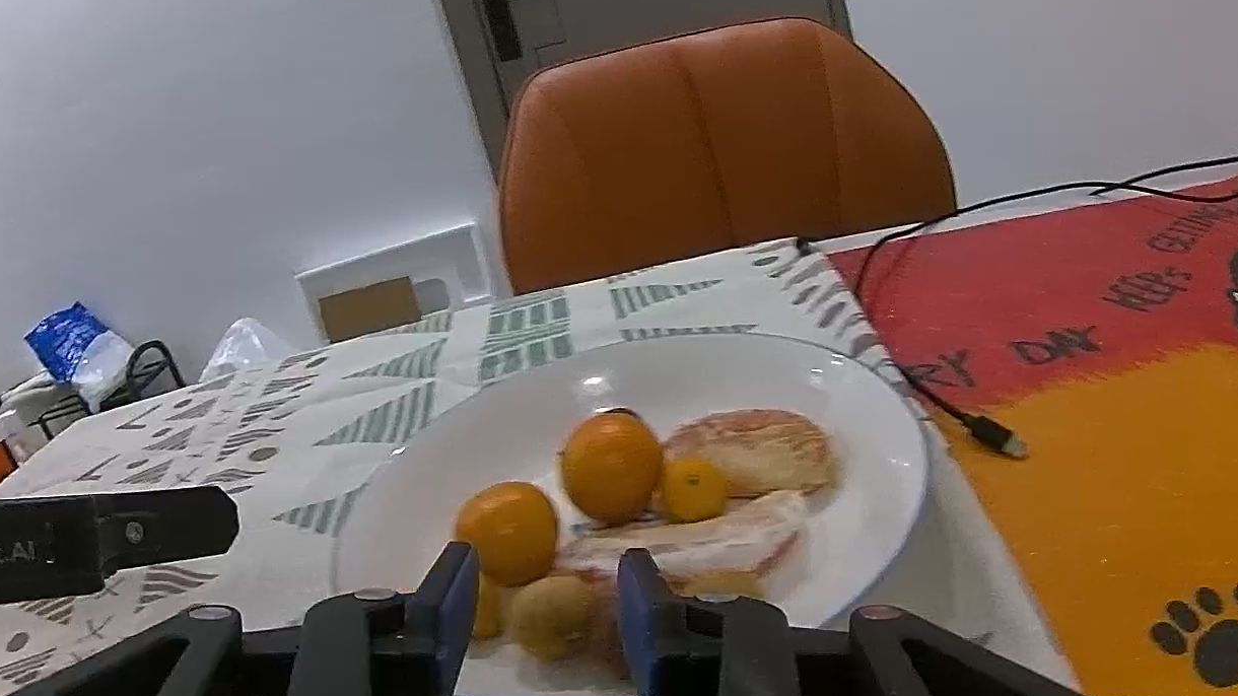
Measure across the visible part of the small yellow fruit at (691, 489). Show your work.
Actual span ≈ 2.5 cm
Edge pixels: (659, 489), (729, 489)
Apparent span = 729 - 659 = 70 px
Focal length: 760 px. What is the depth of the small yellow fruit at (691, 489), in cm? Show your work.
Distance from the camera = focal length × actual span / apparent span = 760 × 2.5 / 70 = 27.1 cm
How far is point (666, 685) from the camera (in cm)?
9.2
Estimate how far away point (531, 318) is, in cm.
52.1
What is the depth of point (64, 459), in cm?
54.9
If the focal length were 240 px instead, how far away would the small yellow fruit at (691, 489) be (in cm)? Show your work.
Distance from the camera = focal length × actual span / apparent span = 240 × 2.5 / 70 = 8.6 cm
